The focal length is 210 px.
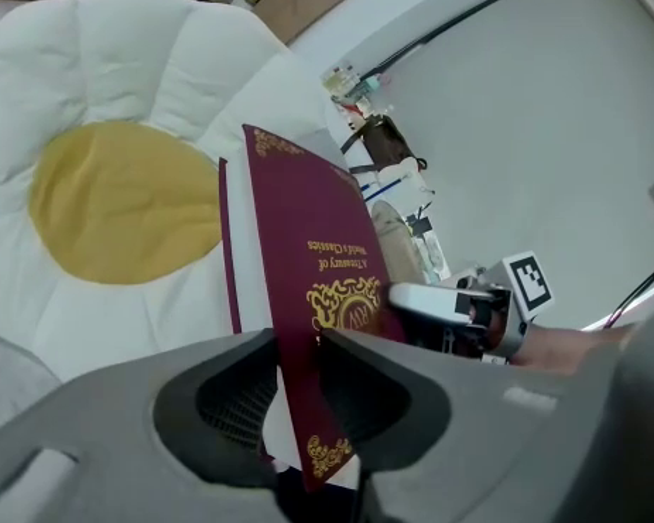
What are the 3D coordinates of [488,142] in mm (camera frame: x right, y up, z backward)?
(807, 543, -816)

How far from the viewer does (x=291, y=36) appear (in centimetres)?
83.1

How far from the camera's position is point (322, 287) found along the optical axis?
13.9cm

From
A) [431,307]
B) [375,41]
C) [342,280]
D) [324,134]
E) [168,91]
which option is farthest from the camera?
[375,41]

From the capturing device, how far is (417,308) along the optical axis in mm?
184

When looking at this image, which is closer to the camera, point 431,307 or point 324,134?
point 431,307

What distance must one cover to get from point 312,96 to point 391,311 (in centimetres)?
57.2

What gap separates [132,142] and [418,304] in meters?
0.541

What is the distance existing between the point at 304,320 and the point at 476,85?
135.1 centimetres

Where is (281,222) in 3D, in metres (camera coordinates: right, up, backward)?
(-0.026, 0.022, -0.119)

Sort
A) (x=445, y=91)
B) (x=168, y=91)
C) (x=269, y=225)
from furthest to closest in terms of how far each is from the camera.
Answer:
(x=445, y=91) → (x=168, y=91) → (x=269, y=225)

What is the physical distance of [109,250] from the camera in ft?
0.764

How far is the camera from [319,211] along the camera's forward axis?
0.145m

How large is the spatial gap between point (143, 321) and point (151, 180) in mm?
252

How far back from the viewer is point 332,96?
899 mm

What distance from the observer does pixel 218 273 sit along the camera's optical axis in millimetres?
365

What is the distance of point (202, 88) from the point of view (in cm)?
33.9

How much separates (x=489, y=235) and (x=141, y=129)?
136.4 centimetres

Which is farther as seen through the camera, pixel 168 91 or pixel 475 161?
pixel 475 161

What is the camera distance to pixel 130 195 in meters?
0.264

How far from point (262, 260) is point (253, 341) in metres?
0.043

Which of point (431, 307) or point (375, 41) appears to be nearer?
point (431, 307)

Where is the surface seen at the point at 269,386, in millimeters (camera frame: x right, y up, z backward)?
(-30, -69, -109)
